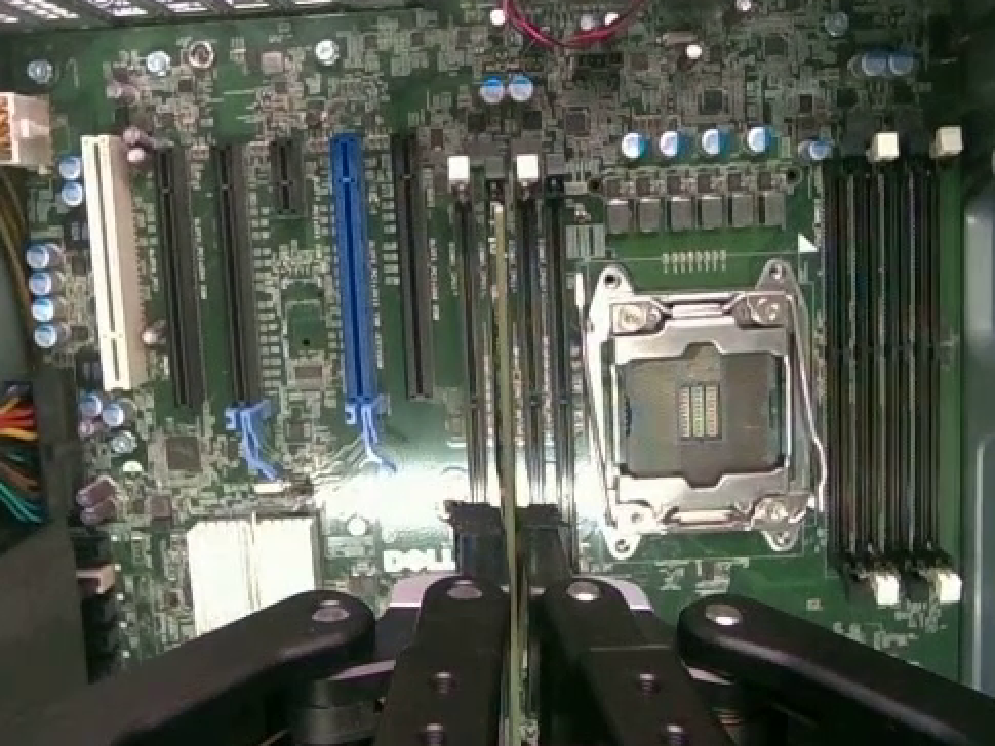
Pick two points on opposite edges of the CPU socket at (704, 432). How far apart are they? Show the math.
Real span ≈ 8.3 cm
Endpoints: (697, 293), (709, 529)
Span in the image = √((709 − 697)² + (529 − 293)²) = 236 px
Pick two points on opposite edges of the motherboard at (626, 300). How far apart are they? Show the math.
Real span ≈ 31.8 cm
Endpoints: (35, 300), (959, 300)
Span in the image = 959 − 35 = 924 px
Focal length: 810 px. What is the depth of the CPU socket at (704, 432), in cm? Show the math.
Distance from the camera = focal length × real span ÷ span in the image = 810 × 8.3 ÷ 236 = 28.5 cm
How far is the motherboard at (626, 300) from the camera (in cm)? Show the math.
Distance from the camera = focal length × real span ÷ span in the image = 810 × 31.8 ÷ 924 = 27.9 cm
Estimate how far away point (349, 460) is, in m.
0.287
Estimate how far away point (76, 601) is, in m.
0.270
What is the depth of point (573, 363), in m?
0.281
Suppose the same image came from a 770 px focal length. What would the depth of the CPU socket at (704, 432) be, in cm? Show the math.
Distance from the camera = focal length × real span ÷ span in the image = 770 × 8.3 ÷ 236 = 27.1 cm
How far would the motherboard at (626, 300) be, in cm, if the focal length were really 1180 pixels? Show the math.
Distance from the camera = focal length × real span ÷ span in the image = 1180 × 31.8 ÷ 924 = 40.6 cm
